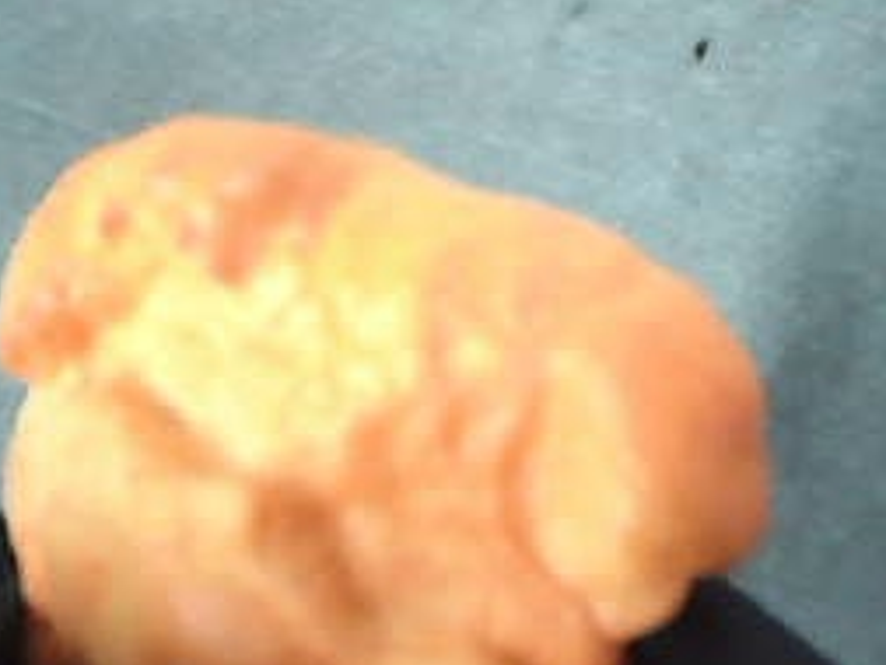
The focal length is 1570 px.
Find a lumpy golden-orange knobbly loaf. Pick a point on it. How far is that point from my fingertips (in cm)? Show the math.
Where the fingertips would meet: pixel (320, 528), depth ≈ 12.3 cm
Lumpy golden-orange knobbly loaf: pixel (386, 442), depth ≈ 9.1 cm
Ahead = object depth - fingertip depth = 9.1 - 12.3 = -3.2 cm
Right of the fingertips ≈ 0.4 cm
Down from the fingertips ≈ -1.3 cm
Total distance = sqrt(ahead^2 + right^2 + down^2) = sqrt((-3.2)^2 + 0.4^2 + (-1.3)^2) = 3.5 cm
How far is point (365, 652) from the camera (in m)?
0.087
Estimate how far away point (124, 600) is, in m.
0.091
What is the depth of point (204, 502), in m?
0.090
